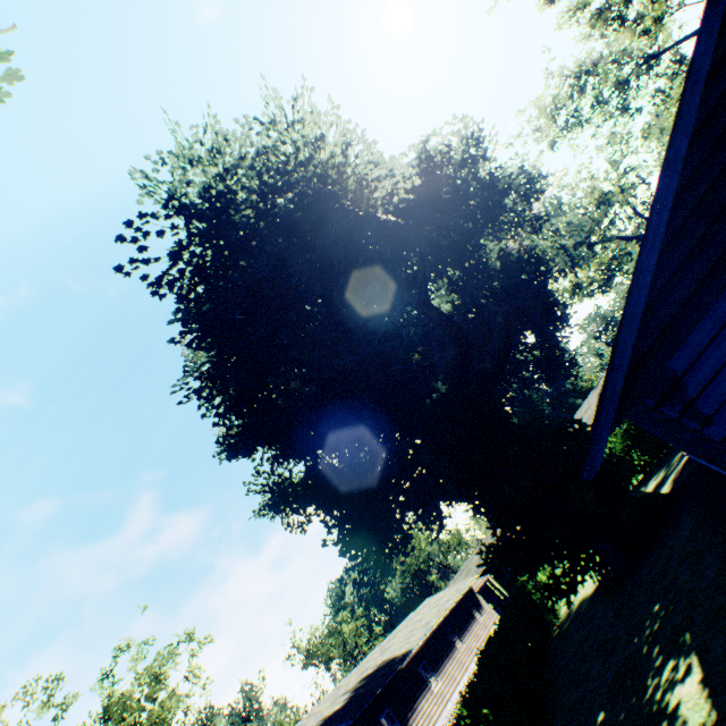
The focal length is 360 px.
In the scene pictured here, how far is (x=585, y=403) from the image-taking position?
128 feet

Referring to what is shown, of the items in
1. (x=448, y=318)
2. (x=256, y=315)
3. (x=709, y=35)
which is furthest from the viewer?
(x=448, y=318)

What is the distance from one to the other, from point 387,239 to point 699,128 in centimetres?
1398

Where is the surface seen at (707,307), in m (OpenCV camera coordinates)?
(4.42, -0.71, 4.66)

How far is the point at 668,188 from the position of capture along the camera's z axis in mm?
4613

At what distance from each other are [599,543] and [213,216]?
2034 centimetres

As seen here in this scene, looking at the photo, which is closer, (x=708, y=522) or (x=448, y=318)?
(x=708, y=522)

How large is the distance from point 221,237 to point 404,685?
27.9 meters

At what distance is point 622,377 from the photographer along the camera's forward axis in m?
4.64

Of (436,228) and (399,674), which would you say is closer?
(436,228)

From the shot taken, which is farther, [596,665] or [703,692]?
[596,665]

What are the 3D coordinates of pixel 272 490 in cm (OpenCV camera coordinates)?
(-610, 863, 2455)

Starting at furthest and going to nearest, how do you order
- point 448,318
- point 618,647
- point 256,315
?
point 448,318 > point 256,315 > point 618,647

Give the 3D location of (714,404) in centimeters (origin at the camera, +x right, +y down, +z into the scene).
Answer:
(436, 51, 450)

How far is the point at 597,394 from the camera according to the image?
121ft

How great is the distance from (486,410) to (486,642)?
10.2m

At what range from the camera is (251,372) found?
18.6 metres

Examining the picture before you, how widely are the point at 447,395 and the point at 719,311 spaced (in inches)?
595

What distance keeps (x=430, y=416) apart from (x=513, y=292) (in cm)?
1127

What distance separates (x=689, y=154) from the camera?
4.96m

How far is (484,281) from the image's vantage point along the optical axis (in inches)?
779

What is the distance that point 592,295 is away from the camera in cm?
5234

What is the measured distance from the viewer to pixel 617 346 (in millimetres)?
4633
